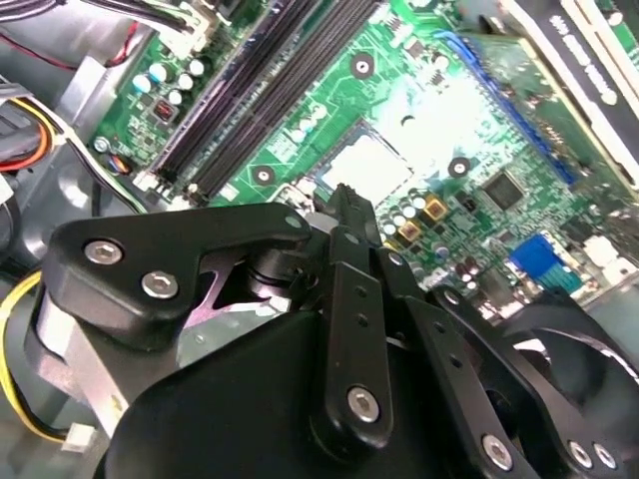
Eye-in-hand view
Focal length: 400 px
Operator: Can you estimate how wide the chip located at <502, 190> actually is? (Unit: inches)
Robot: About 0.6 in across.
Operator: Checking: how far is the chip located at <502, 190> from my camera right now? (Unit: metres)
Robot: Around 0.219 m.
